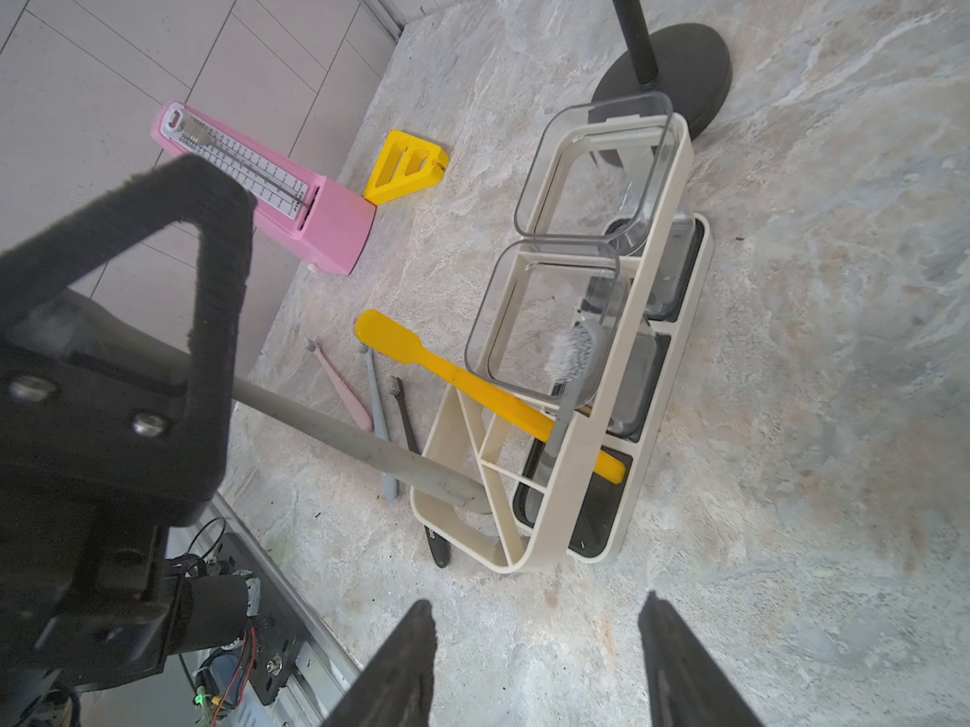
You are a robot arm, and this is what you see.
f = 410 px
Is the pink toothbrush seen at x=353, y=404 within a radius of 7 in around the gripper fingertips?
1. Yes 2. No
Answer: 2. No
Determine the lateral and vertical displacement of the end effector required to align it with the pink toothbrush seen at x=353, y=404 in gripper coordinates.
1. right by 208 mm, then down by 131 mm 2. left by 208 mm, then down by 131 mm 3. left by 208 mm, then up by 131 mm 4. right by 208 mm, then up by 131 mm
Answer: 2. left by 208 mm, then down by 131 mm
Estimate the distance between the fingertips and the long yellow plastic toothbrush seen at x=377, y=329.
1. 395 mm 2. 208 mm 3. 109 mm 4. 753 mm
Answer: 3. 109 mm
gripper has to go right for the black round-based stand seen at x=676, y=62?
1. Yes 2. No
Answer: 1. Yes
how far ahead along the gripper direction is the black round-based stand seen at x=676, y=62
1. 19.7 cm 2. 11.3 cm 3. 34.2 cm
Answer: 3. 34.2 cm
